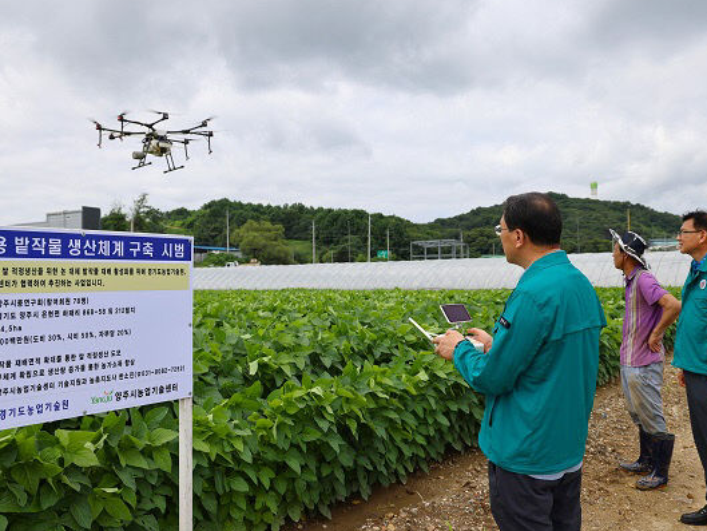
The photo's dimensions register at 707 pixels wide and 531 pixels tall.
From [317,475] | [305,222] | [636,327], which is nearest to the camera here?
[317,475]

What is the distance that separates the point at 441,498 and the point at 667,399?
4.68m

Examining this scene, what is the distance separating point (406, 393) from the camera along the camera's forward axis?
392 cm

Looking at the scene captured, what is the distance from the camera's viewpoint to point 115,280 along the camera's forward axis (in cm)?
233

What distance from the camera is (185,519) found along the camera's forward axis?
249cm

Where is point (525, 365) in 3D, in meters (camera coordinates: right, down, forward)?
(0.64, 0.37, 2.11)

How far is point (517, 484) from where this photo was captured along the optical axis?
217 centimetres

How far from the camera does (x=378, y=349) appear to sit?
14.9 feet

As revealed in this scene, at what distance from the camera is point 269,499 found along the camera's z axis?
2.98 metres

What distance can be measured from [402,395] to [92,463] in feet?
7.26

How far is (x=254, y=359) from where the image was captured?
3.66 metres

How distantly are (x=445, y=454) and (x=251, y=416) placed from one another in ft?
7.81

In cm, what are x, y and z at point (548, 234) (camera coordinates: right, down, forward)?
(76, -12, 222)

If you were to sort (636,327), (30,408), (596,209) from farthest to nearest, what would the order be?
(596,209) > (636,327) > (30,408)

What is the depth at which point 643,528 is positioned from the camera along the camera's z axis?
3.74m

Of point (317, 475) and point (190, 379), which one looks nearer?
point (190, 379)

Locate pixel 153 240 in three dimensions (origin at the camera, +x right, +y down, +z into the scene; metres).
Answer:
(-0.90, -0.11, 2.51)

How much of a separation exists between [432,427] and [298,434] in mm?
1371

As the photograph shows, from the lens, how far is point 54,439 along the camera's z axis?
2286 millimetres

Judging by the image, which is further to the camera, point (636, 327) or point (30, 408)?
point (636, 327)

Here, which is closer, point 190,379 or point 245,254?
point 190,379

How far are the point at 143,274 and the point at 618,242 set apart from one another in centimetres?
350

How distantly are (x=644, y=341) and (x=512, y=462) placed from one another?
265 cm
